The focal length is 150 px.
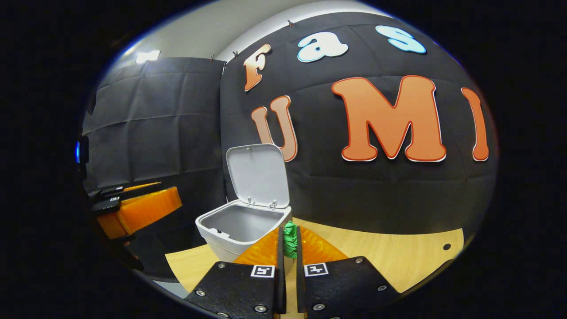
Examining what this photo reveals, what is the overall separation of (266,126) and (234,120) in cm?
29.3

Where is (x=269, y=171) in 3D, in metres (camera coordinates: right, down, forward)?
(-0.037, 0.024, 0.364)

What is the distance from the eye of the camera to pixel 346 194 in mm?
482

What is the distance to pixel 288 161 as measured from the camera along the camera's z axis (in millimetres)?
620

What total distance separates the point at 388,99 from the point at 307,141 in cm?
34.4

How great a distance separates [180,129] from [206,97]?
1.067ft

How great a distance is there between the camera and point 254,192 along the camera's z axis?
403 mm

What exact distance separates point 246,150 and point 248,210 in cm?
21.3

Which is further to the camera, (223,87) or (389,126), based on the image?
(223,87)

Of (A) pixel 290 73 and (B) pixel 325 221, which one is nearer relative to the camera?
(A) pixel 290 73

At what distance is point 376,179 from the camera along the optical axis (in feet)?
1.290

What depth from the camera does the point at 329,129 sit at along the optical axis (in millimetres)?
462

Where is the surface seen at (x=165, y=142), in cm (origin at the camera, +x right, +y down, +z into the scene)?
(-78.2, -15.7, 68.0)

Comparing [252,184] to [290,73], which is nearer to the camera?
[252,184]

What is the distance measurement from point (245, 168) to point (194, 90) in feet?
2.829

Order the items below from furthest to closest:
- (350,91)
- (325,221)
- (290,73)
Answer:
(325,221) > (290,73) > (350,91)

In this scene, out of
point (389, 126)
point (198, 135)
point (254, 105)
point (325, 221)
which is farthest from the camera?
point (198, 135)

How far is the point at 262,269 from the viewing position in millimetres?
64

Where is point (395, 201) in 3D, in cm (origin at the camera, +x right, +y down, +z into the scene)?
(38.1, 14.7, 35.9)

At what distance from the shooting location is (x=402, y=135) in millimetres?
297

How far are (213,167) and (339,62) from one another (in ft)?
3.203

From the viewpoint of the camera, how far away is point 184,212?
80.0 cm

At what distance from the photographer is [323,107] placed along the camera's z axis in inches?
17.81
